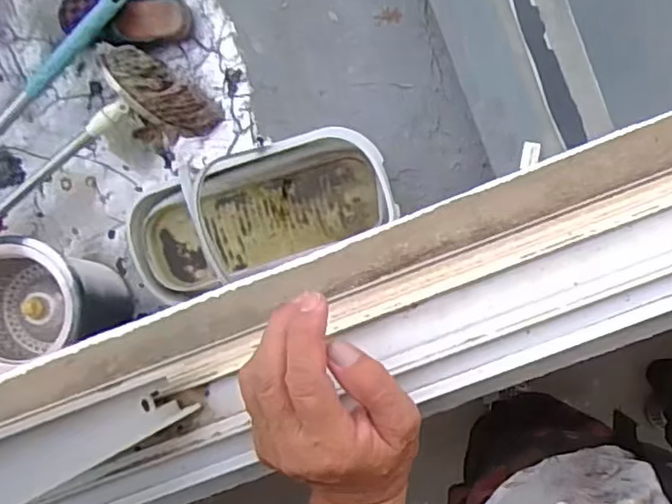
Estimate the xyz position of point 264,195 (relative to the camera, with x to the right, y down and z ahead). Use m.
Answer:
(-0.138, -0.111, 1.331)

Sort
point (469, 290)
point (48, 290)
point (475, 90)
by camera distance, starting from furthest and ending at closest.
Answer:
point (48, 290) > point (475, 90) > point (469, 290)

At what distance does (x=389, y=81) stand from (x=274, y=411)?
1.074 metres

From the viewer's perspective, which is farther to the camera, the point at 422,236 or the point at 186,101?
the point at 186,101

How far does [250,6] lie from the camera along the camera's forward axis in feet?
4.449

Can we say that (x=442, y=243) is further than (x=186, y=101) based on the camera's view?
No

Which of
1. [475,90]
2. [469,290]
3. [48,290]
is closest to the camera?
[469,290]

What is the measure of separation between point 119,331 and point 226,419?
0.124 metres

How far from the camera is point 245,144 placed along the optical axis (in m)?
1.344

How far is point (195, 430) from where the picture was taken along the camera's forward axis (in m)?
0.412

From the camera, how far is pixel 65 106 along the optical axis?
1.404m

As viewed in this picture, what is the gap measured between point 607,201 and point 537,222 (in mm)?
46

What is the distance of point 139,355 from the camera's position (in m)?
0.483

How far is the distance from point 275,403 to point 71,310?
3.217ft

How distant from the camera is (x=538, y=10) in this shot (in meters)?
1.101

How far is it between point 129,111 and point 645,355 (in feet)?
3.621

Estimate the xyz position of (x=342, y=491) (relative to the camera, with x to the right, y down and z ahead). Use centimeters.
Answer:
(0.4, 14.1, 35.2)

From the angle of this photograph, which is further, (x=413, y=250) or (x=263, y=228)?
(x=263, y=228)

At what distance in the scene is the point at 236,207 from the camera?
1323 mm

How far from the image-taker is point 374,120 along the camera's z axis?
1.289 metres

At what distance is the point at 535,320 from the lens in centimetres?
36.8

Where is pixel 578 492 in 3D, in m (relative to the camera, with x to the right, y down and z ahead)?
(0.152, 0.151, 0.353)

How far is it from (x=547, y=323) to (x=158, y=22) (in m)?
1.208
